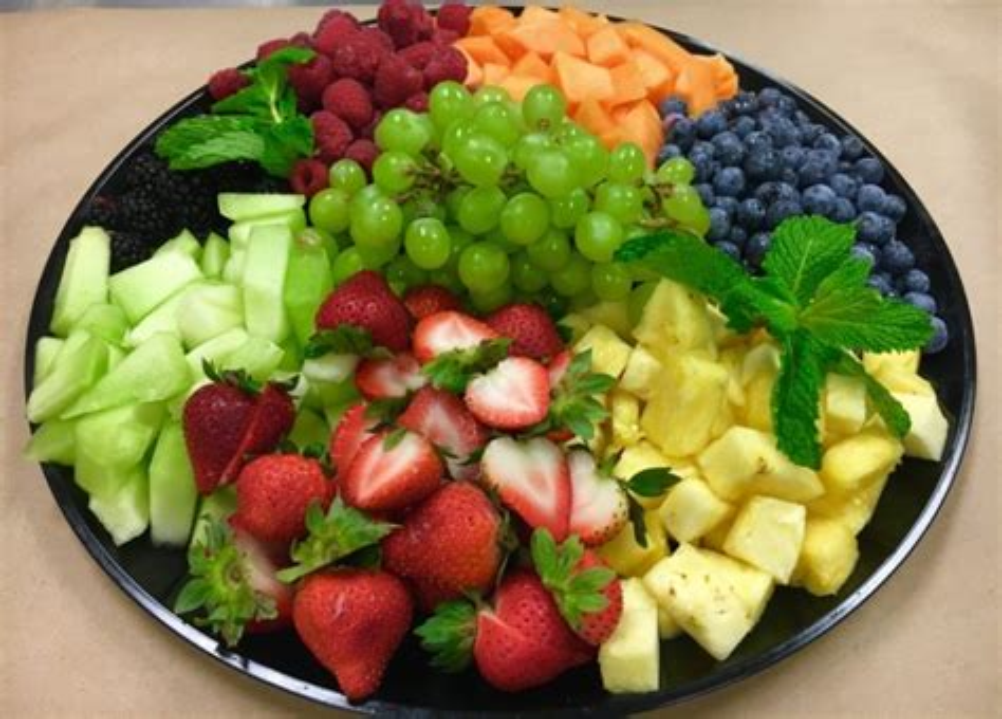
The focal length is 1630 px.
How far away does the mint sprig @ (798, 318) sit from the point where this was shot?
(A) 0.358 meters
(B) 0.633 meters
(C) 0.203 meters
(B)
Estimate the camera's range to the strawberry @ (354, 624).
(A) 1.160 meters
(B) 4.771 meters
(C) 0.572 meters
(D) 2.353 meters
(C)
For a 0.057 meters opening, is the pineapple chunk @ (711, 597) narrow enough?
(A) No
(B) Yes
(B)
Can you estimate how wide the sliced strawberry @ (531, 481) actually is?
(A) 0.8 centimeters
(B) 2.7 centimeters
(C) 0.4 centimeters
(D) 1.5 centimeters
(B)
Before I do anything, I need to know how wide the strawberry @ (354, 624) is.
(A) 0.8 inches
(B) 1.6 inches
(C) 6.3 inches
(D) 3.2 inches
(B)
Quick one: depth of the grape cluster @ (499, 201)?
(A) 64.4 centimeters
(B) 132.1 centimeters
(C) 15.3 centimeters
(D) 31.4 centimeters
(A)
